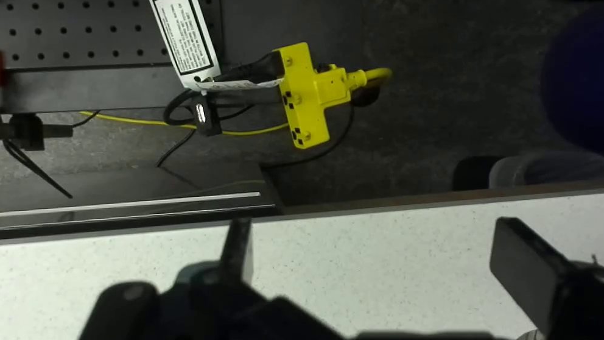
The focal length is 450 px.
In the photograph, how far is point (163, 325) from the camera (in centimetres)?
10.8

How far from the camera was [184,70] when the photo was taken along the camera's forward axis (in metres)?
0.512

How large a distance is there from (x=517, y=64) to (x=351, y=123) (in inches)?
21.37

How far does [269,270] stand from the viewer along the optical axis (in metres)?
0.472

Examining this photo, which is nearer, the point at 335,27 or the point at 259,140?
the point at 335,27

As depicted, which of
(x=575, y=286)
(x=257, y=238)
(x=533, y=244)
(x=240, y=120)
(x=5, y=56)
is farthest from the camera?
(x=240, y=120)

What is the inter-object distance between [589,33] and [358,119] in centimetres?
59.8

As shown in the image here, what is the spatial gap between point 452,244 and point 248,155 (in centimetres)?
93.3

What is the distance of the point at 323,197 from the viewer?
4.532 ft

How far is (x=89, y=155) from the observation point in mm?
1324

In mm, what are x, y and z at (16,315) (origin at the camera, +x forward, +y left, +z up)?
(444, 293, -149)

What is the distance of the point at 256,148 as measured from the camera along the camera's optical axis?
1358 mm

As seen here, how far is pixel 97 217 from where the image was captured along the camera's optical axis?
0.517 m

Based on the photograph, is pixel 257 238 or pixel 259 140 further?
pixel 259 140

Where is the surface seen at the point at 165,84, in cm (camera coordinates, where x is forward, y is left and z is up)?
(53.9, 16.7, 10.4)

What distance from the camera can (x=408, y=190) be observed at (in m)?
1.408

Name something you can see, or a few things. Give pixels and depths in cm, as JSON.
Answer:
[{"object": "yellow power block", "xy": [309, 94], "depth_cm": 48.4}]

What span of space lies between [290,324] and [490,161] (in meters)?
1.362
